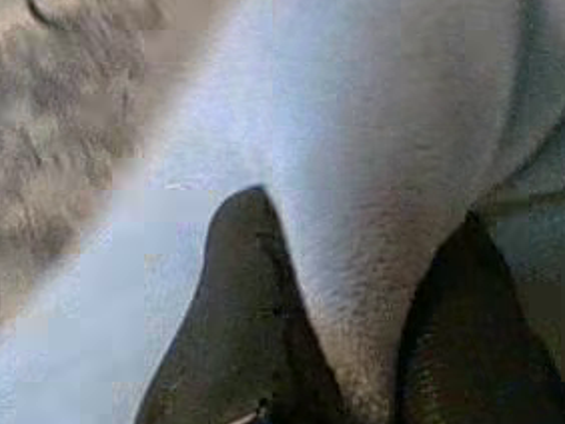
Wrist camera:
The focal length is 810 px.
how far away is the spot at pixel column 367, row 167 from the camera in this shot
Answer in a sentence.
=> Relative to the camera, the spot at pixel column 367, row 167 sits at a depth of 7.2 centimeters.
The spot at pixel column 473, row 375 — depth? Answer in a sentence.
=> The scene depth at the spot at pixel column 473, row 375 is 6.5 centimeters.
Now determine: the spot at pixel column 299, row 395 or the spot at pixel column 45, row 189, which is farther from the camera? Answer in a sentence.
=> For the spot at pixel column 299, row 395 versus the spot at pixel column 45, row 189, the deeper object is the spot at pixel column 45, row 189.
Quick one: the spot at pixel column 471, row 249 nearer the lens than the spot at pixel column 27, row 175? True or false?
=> true
